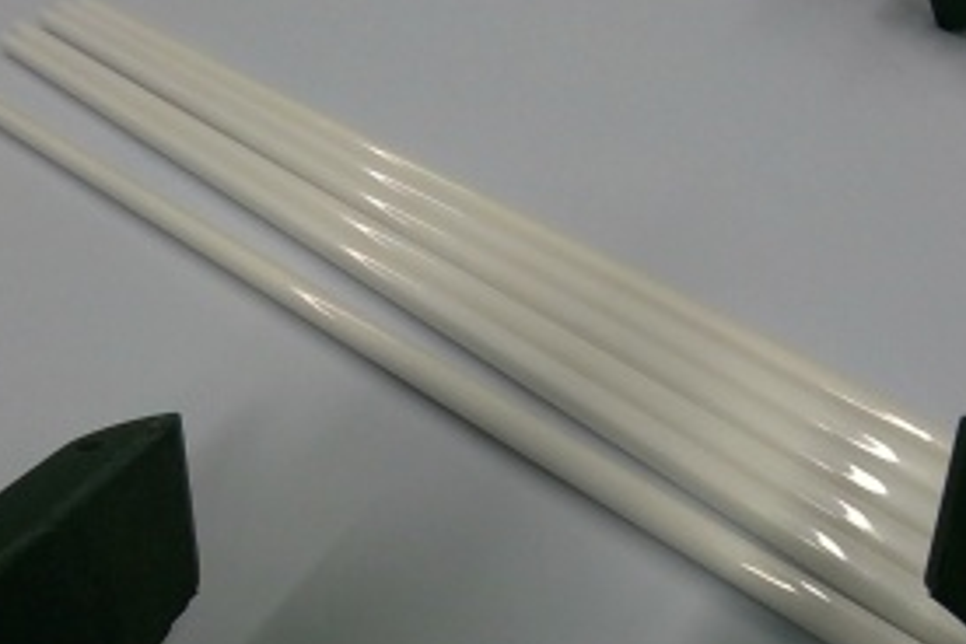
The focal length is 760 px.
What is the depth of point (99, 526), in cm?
6.9
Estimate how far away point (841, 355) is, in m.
0.145
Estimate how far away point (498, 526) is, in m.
0.121
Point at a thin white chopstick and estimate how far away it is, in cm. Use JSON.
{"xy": [397, 271], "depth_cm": 14.2}
